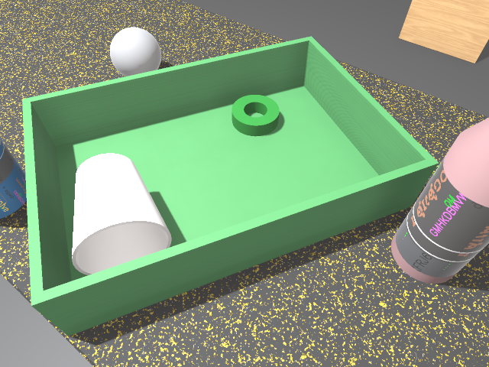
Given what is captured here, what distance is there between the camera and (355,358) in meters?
0.316

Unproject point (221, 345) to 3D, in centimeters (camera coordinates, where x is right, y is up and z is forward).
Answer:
(-2.0, -14.4, 32.1)

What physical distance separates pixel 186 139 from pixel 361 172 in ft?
0.753

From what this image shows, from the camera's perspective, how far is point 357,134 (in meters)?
0.462

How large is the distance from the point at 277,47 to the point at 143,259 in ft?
1.122

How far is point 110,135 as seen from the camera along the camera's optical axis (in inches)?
19.05

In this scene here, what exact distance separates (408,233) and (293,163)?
0.535 ft

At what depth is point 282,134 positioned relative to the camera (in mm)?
488

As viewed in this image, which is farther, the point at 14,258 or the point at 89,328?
the point at 14,258

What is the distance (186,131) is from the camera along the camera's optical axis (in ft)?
1.610

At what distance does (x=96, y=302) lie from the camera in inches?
11.83

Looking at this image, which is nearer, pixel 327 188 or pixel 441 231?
pixel 441 231

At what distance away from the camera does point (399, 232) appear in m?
0.364

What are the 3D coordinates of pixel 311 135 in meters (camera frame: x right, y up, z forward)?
(0.090, 0.064, 0.487)

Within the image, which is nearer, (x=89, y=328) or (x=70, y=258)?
(x=89, y=328)

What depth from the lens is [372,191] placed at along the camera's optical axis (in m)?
0.349

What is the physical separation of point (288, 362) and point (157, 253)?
14.8cm
